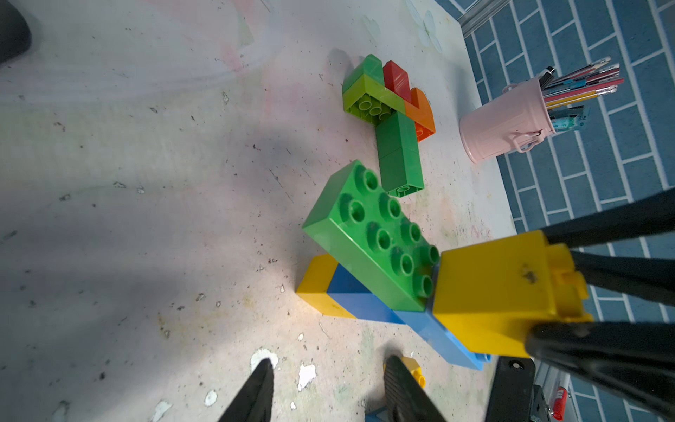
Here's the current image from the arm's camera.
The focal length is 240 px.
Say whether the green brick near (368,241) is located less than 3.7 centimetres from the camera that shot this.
No.
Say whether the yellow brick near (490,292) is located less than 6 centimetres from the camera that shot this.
No.
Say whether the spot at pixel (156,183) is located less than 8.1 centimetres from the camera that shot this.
No.
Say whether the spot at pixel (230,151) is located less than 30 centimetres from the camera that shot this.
Yes.
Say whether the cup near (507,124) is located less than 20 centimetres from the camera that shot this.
No.
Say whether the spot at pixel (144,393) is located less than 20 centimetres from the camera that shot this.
Yes.
